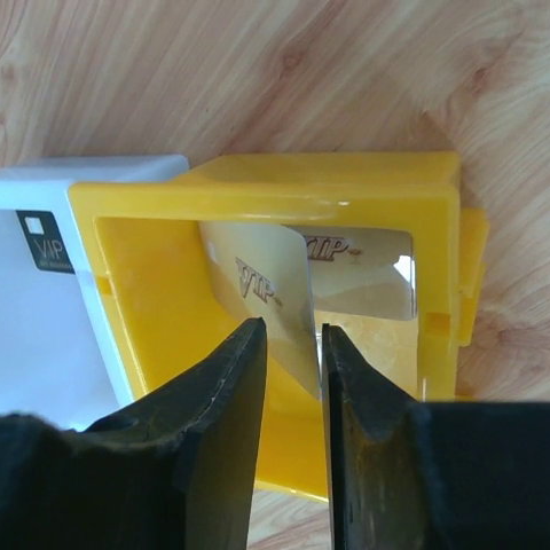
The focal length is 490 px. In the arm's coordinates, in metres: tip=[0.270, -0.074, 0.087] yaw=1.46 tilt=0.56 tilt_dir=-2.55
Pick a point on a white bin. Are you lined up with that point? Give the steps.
White bin: pixel (17, 317)
Spot straight below the gripper: (337, 277)
Error right in the picture ≈ -0.174 m
Error up in the picture ≈ -0.051 m
Picture right, in the arm's axes = (cos(yaw), sin(yaw)) = (cos(1.46), sin(1.46)) = (0.111, 0.994)
Picture up, in the arm's axes = (-sin(yaw), cos(yaw)) = (-0.994, 0.111)
Move = error right × picture right + error up × picture up = -0.174 × (0.111, 0.994) + (-0.051) × (-0.994, 0.111) = (0.031, -0.179) m
New position = tip + move = (0.270, -0.074) + (0.031, -0.179) = (0.301, -0.253) m
Distance to move = √(0.031² + (-0.179)²) = 0.182 m
Lined up (within 0.02 m)? 0.182 ≥ 0.02, so no
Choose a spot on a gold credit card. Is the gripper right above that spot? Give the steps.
Gold credit card: pixel (257, 251)
Spot straight below the gripper: (337, 277)
Error right in the picture ≈ -0.023 m
Error up in the picture ≈ 0.015 m
Picture right, in the arm's axes = (cos(yaw), sin(yaw)) = (cos(1.46), sin(1.46)) = (0.111, 0.994)
Picture up, in the arm's axes = (-sin(yaw), cos(yaw)) = (-0.994, 0.111)
Move = error right × picture right + error up × picture up = -0.023 × (0.111, 0.994) + 0.015 × (-0.994, 0.111) = (-0.017, -0.021) m
New position = tip + move = (0.270, -0.074) + (-0.017, -0.021) = (0.253, -0.095) m
Distance to move = √((-0.017)² + (-0.021)²) = 0.027 m
Lined up (within 0.02 m)? 0.027 ≥ 0.02, so no
